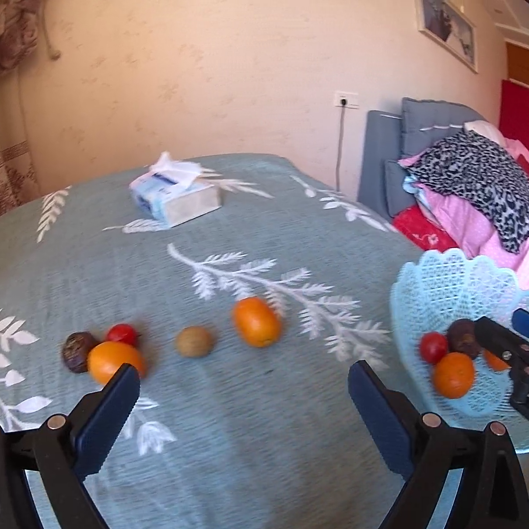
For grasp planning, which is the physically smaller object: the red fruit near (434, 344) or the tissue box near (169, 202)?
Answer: red fruit
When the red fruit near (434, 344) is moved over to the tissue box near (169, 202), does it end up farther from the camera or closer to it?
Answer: farther
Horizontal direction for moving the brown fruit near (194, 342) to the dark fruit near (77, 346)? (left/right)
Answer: left
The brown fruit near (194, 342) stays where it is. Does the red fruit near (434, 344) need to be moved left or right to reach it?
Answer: left
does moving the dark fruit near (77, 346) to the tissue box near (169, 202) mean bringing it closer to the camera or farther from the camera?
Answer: farther
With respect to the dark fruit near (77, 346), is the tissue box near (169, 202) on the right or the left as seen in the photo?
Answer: right
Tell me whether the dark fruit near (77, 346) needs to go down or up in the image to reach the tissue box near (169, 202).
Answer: up
